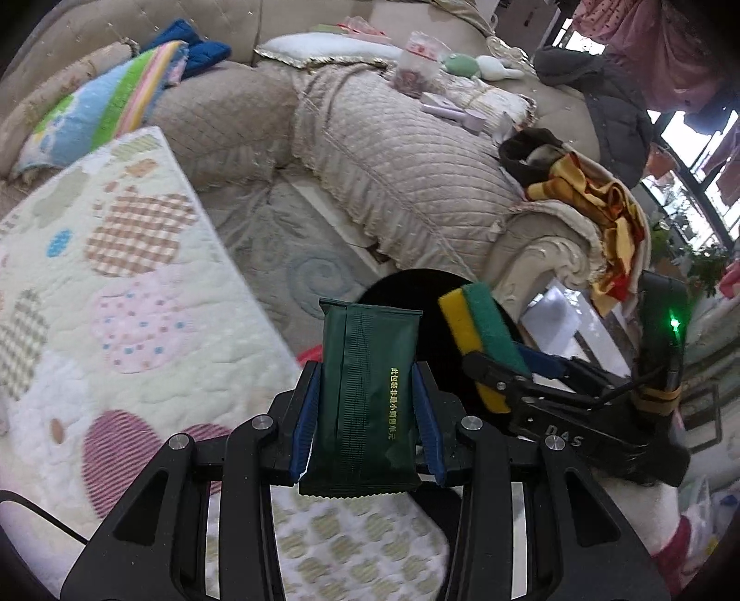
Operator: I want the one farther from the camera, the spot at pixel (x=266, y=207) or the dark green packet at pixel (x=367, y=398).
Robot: The spot at pixel (x=266, y=207).
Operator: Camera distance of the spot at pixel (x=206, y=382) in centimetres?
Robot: 16.5 centimetres.
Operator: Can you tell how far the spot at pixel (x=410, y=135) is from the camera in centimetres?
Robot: 65.3 centimetres.
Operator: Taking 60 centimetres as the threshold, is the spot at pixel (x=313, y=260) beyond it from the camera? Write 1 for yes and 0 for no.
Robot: 1
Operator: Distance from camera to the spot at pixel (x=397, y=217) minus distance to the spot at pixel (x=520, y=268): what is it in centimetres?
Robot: 18.2 centimetres.
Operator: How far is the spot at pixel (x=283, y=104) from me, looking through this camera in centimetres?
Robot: 80.2 centimetres.
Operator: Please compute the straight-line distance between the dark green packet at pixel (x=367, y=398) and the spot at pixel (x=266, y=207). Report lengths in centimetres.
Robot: 96.1 centimetres.
